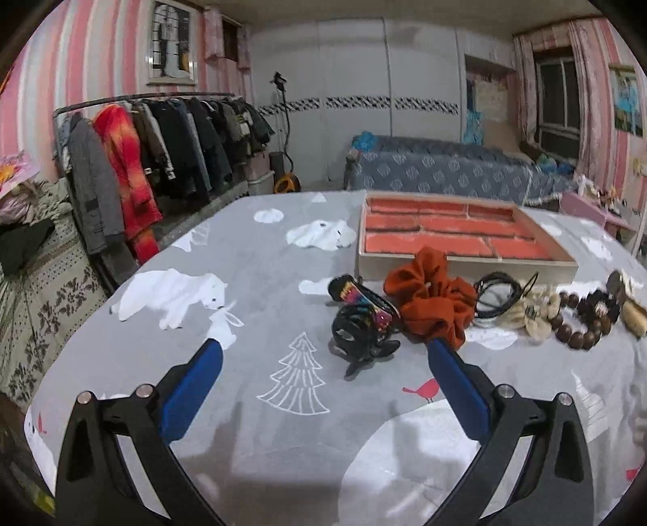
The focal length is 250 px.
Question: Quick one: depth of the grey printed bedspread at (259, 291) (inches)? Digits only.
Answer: 11.0

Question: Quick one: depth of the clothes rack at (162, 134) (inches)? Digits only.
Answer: 42.5

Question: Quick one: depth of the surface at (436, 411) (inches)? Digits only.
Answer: 5.6

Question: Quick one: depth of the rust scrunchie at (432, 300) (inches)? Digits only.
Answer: 7.7

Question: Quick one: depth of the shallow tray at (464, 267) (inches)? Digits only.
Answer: 9.9

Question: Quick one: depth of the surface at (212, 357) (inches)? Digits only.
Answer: 3.9

